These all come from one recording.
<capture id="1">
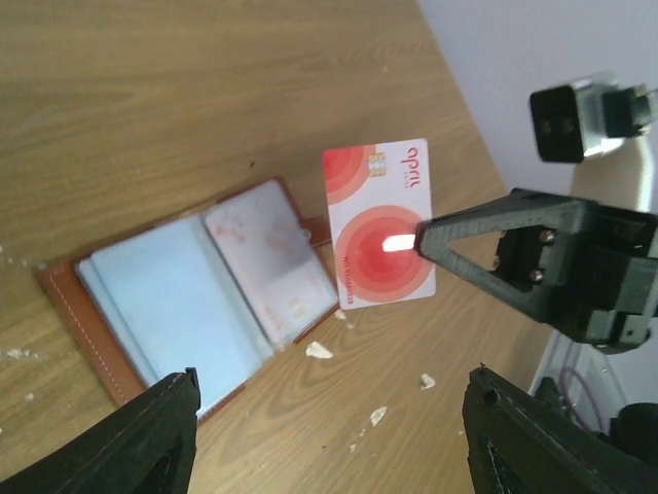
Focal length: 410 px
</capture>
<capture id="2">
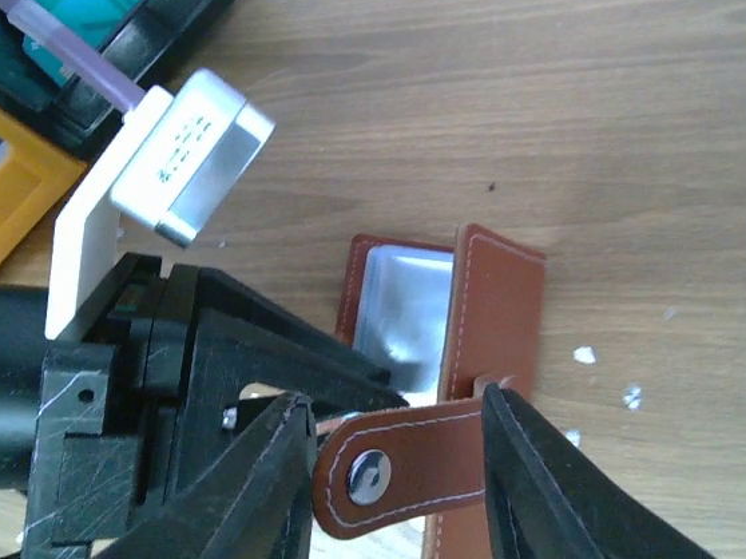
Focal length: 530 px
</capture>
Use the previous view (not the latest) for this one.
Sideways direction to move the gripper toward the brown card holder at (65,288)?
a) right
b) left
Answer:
b) left
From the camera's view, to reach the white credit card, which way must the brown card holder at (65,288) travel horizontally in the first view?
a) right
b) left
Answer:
a) right
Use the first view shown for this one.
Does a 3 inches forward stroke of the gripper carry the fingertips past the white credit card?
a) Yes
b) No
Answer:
b) No
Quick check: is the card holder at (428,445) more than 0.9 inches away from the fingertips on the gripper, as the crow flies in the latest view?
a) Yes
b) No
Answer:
b) No
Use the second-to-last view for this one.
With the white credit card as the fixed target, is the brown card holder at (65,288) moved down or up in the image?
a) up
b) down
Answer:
a) up
